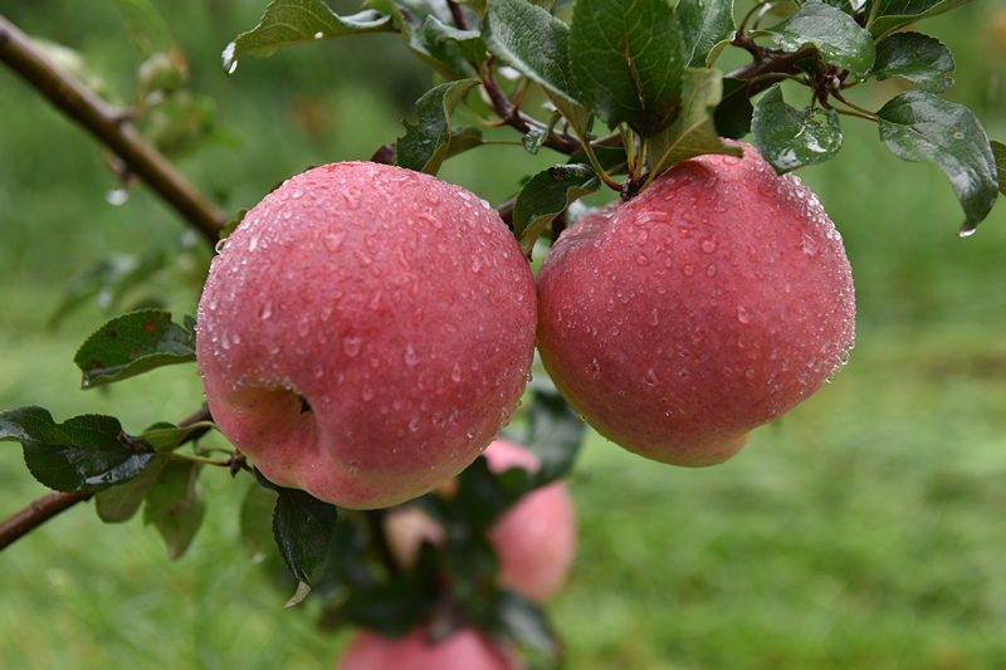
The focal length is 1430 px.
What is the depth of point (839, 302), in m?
0.363
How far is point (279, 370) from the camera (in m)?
0.336
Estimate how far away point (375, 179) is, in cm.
35.0
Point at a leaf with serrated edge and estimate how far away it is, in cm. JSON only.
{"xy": [945, 147], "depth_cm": 33.9}
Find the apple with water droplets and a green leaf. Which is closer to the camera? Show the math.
Apple with water droplets: at (365, 333), depth ≈ 33.3 cm
Green leaf: at (133, 347), depth ≈ 39.8 cm
Compare the depths: 33.3 < 39.8
Answer: apple with water droplets
